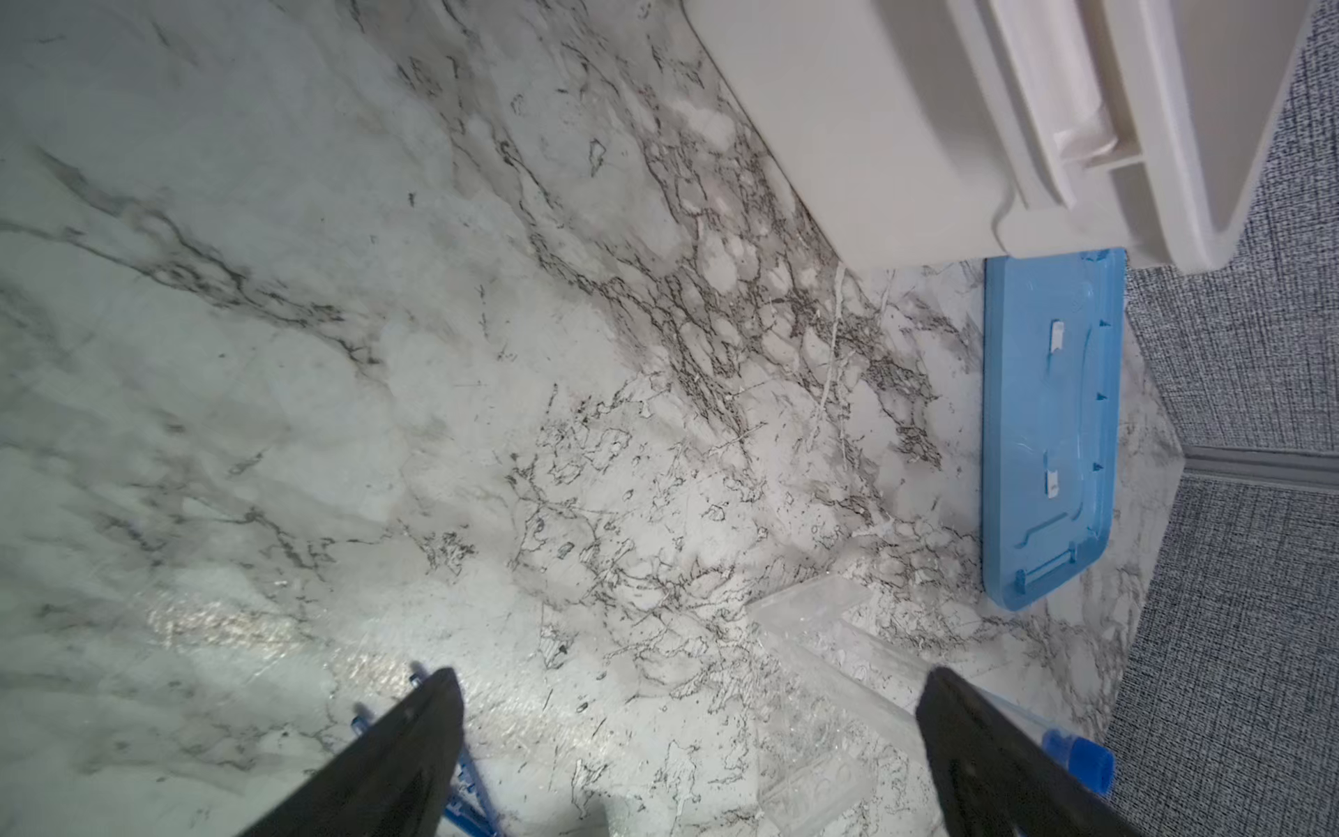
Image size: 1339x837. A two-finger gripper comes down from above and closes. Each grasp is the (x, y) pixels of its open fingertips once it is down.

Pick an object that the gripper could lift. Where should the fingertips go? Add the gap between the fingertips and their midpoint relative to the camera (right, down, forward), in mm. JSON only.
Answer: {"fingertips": [[763, 692], [847, 597]], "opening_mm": 85, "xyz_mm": [79, 132, 311]}

